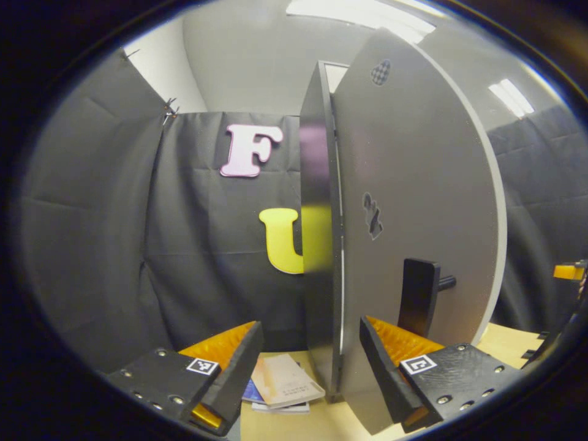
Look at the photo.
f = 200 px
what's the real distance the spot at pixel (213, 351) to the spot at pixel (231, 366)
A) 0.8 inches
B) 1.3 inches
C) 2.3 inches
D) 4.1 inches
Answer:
A
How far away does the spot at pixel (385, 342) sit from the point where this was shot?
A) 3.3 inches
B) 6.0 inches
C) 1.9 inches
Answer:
A
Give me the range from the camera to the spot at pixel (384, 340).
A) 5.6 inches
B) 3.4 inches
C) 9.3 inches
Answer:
B
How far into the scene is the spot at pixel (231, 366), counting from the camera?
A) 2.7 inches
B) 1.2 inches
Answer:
A
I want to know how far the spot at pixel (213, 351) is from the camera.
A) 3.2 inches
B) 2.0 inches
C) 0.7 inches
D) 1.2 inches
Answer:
A
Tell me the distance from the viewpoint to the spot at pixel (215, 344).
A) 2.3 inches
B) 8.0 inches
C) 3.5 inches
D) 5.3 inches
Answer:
C
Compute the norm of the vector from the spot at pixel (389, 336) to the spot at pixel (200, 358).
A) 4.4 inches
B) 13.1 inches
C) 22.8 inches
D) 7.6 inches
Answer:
A
